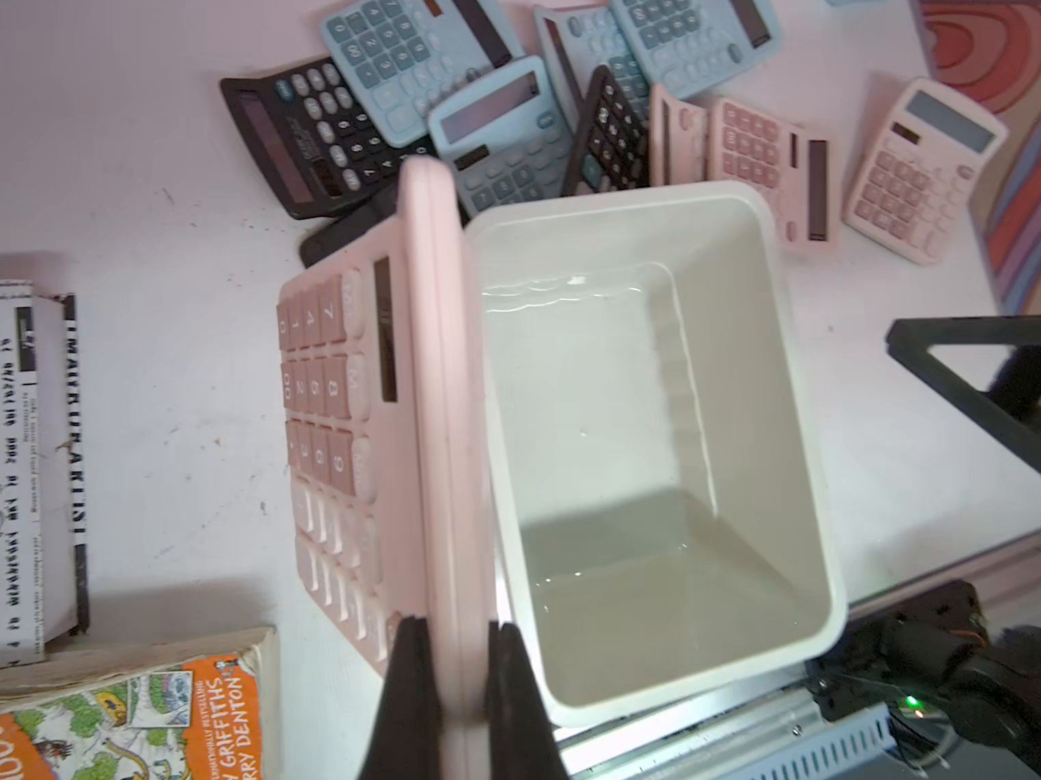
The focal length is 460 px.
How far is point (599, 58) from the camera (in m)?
0.429
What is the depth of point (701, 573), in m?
0.393
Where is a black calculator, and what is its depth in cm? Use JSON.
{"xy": [321, 152], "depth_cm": 38.5}
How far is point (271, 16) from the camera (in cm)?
41.2
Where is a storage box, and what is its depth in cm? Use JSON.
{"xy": [672, 571], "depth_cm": 40.4}
